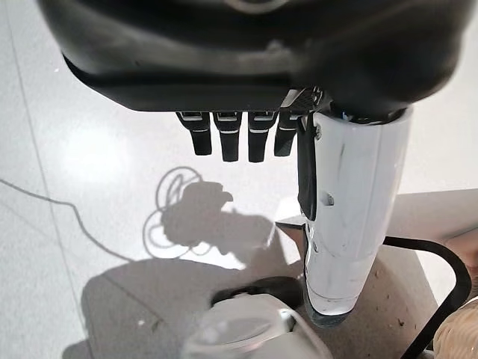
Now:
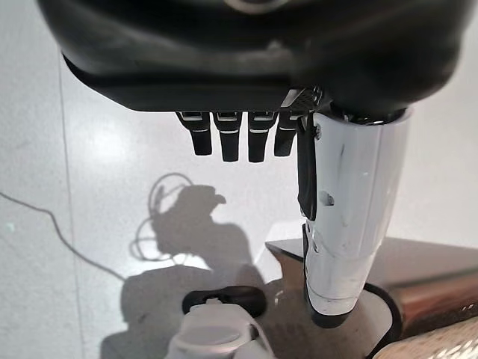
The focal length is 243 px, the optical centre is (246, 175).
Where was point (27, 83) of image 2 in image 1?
out of view
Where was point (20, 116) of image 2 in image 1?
out of view
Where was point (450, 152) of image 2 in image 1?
out of view
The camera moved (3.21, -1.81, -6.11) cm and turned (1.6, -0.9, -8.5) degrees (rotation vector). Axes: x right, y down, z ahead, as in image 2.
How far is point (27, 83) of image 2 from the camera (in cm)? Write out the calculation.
Same point in image 1: out of view, so can't triangulate
Estimated depth ≈ 34.2 cm
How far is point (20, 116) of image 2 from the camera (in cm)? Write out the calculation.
Same point in image 1: out of view, so can't triangulate
Estimated depth ≈ 34.6 cm
